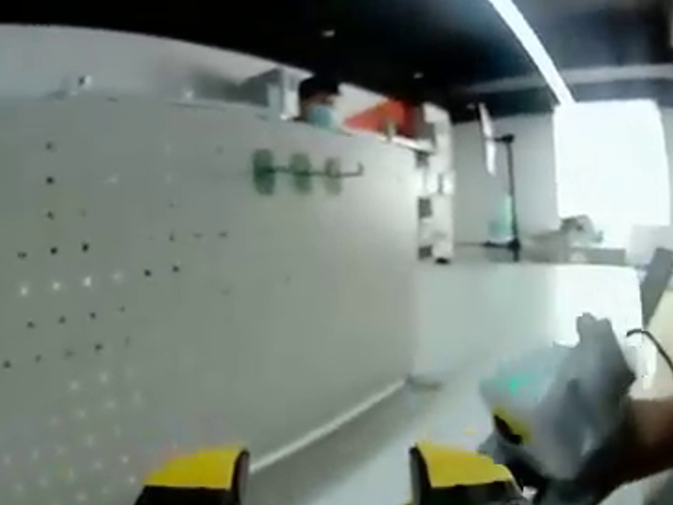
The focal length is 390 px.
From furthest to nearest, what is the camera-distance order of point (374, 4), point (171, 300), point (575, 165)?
point (575, 165) > point (374, 4) > point (171, 300)

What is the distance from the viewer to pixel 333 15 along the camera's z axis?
296.2 centimetres

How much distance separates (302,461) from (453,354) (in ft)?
1.369

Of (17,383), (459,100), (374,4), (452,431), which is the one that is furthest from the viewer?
(459,100)

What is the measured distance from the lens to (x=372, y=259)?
1.705 feet

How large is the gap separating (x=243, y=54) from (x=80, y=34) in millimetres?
1424

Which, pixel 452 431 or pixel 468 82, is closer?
pixel 452 431

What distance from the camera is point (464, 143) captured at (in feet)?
16.019

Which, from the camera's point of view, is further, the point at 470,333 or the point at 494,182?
the point at 494,182

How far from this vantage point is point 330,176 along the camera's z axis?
0.450 metres

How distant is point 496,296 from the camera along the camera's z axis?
1169mm

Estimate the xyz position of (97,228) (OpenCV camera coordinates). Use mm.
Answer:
(-179, -19, 256)

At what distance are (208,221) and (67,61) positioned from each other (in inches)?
106.23

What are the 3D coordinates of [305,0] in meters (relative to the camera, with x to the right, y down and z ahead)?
(-0.226, -2.027, 2.696)

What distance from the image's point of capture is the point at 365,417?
0.496 m

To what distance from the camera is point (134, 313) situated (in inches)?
11.07

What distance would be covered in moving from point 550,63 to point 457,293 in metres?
3.434

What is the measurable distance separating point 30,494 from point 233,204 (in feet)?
1.048

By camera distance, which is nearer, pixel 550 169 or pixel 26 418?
pixel 26 418

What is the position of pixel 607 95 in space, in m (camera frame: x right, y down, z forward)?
(3.491, -2.040, 3.878)

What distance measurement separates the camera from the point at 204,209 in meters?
0.328

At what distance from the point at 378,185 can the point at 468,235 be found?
4.623m

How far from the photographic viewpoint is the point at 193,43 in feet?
8.817
